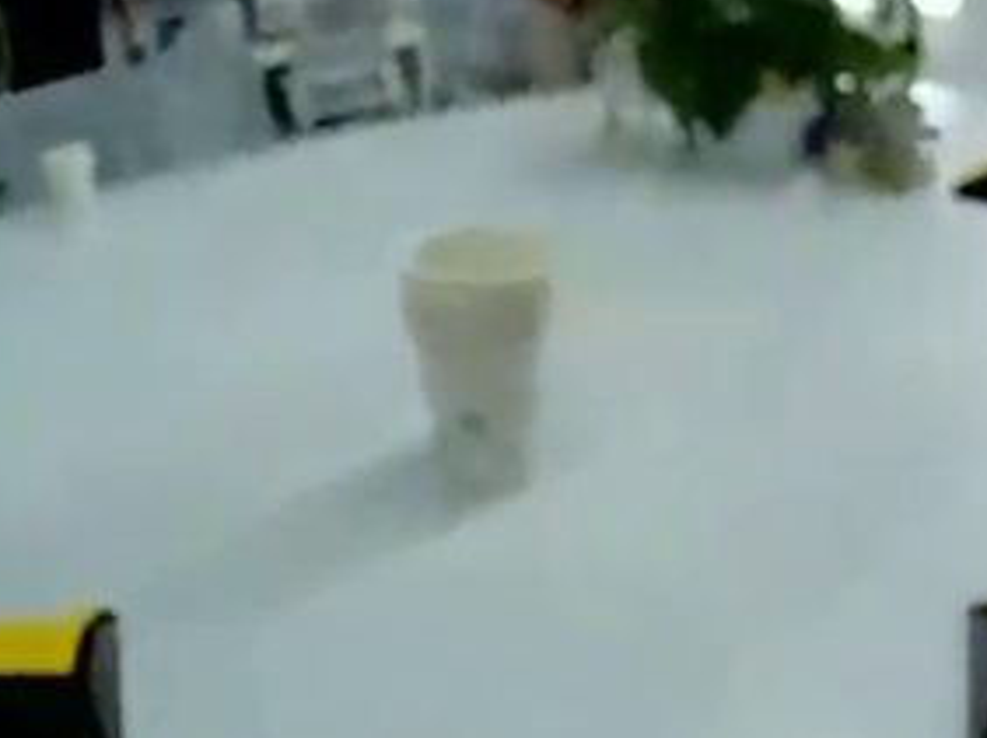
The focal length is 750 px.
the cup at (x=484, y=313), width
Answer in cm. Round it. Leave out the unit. 6
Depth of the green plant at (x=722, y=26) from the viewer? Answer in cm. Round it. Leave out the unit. 81
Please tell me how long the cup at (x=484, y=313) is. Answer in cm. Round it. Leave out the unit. 14
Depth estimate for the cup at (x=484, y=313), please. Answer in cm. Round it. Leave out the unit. 33
